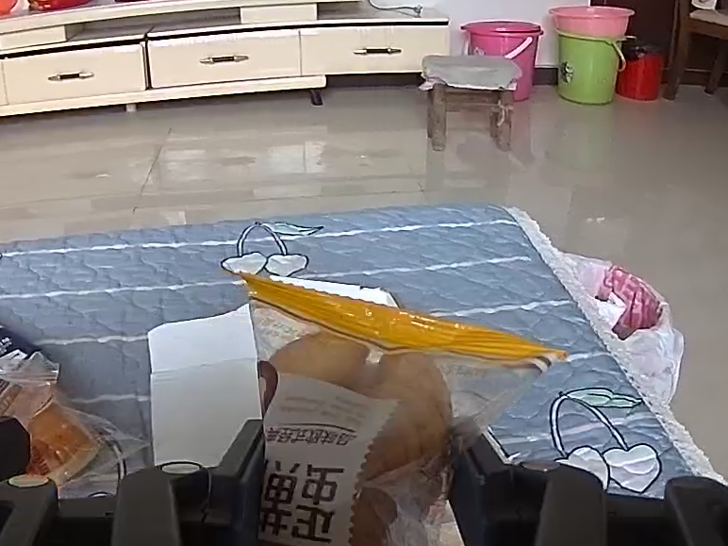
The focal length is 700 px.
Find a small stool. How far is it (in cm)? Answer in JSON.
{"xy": [455, 80], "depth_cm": 203.8}
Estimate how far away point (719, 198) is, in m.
1.913
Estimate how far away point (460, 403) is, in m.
0.125
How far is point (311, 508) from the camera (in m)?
0.110
